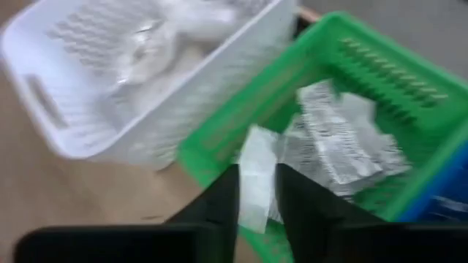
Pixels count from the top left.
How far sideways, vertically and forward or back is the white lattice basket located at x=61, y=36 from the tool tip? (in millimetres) 161 left, 62 up, 118 forward
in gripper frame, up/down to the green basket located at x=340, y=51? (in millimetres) 50 up
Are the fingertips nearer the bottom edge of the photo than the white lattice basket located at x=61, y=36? yes
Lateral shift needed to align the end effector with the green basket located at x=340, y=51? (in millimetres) 66 right
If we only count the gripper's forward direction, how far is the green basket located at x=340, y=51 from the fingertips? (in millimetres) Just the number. 93
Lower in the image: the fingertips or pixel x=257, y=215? pixel x=257, y=215
